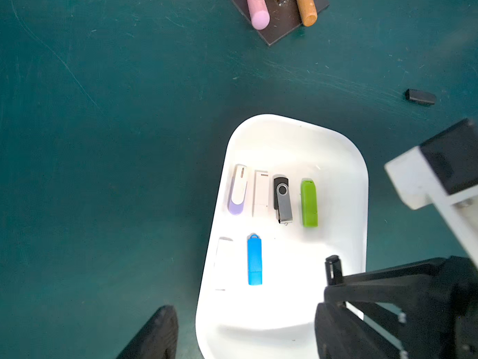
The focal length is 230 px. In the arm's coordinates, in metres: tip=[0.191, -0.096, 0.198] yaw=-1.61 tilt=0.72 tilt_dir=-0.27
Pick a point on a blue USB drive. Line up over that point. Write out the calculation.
Blue USB drive: at (255, 268)
Going straight down, the gripper lands at: (218, 251)
Gap right in the image: about 0.045 m
Gap up in the image: about -0.019 m
Image right, in the arm's axes = (cos(yaw), sin(yaw)) = (cos(-1.61), sin(-1.61)) = (-0.039, -0.999)
Image up, in the arm's axes = (-sin(yaw), cos(yaw)) = (0.999, -0.039)
Move = gap right * image right + gap up * image up = 0.045 * (-0.039, -0.999) + (-0.019) * (0.999, -0.039) = (-0.021, -0.044) m
New position = tip + move = (0.191, -0.096) + (-0.021, -0.044) = (0.170, -0.140) m
Distance to move = sqrt((-0.021)^2 + (-0.044)^2) = 0.049 m
Lined up before the move (within 0.02 m)? 0.049 >= 0.02, so no
